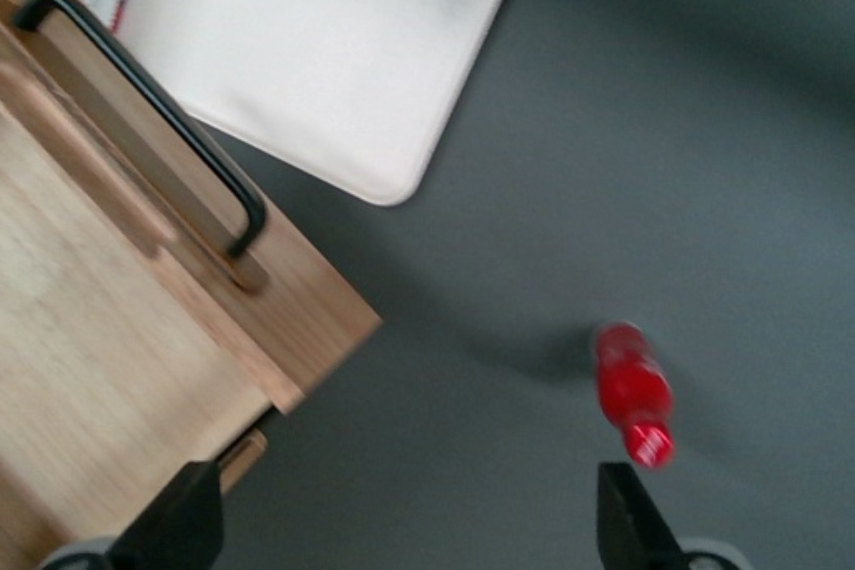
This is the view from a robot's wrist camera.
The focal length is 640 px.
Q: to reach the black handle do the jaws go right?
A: no
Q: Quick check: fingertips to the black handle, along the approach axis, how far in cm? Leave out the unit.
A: 17.8
